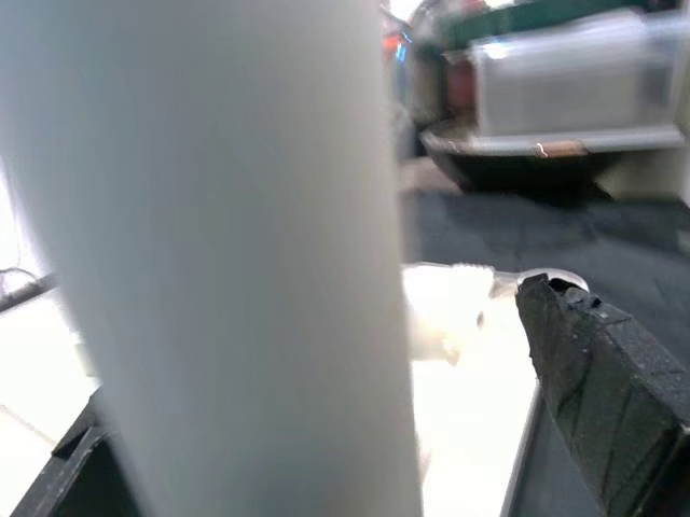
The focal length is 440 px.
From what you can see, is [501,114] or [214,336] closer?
[214,336]

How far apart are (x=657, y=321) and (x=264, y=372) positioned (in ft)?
1.080

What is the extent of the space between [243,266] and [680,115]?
67.9 centimetres

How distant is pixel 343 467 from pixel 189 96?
0.053 metres

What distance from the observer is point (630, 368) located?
0.206 feet

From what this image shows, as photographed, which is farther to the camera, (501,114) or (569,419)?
(501,114)

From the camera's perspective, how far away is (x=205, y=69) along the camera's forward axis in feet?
0.131

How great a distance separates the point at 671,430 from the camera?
5.5 cm

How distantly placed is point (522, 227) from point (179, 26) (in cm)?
49.1

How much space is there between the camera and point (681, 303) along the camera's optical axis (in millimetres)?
312

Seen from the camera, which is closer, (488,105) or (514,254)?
(514,254)

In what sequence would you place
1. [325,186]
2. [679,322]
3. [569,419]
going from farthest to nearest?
[679,322]
[569,419]
[325,186]

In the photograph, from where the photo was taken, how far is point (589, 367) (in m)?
0.071

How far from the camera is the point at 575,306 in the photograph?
0.252 feet

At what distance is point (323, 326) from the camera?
0.177 feet

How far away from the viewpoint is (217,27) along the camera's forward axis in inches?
1.54

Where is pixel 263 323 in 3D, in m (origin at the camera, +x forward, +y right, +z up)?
(0.051, -0.009, -0.008)

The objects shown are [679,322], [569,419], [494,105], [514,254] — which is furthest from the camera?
[494,105]

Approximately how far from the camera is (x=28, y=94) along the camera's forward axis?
4.4 centimetres

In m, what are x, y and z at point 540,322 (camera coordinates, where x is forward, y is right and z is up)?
(0.089, 0.040, -0.014)

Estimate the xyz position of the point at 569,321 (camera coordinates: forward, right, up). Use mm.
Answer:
(77, 40, -12)

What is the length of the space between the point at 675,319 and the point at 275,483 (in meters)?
0.331
